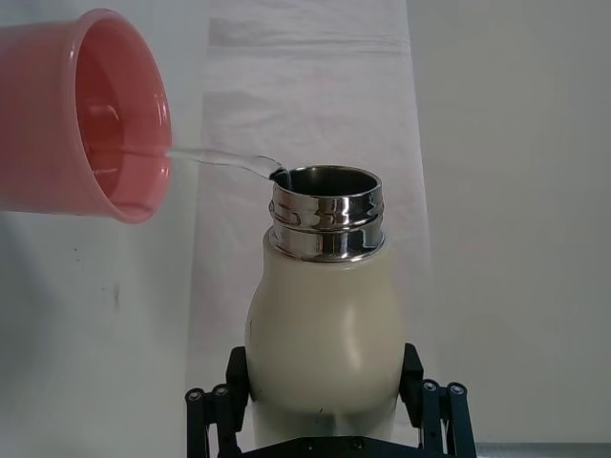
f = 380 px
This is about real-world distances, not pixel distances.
[request] What's the distance between the spot at (45, 143) and the spot at (135, 333)?
[reply] The vector from the spot at (45, 143) to the spot at (135, 333) has a length of 22.9 centimetres.
[request] Report the depth value at the spot at (45, 143).
[reply] The spot at (45, 143) is at a depth of 9.8 centimetres.
[request] Range to the spot at (135, 333)?
[reply] In this image, the depth of the spot at (135, 333) is roughly 29.2 centimetres.
[request] I want to know how far the spot at (388, 197) is from the camera.
[reply] Measured from the camera, the spot at (388, 197) is 53.0 centimetres away.
[request] Does the spot at (494, 304) appear deeper in the image than the spot at (55, 168)?
[reply] Yep.
[request] Range to the spot at (490, 132)?
[reply] Looking through the camera, the spot at (490, 132) is about 65.9 centimetres away.
[request] Need depth of the spot at (499, 88) from the camera.
[reply] From the lens, the spot at (499, 88) is about 65.1 centimetres away.
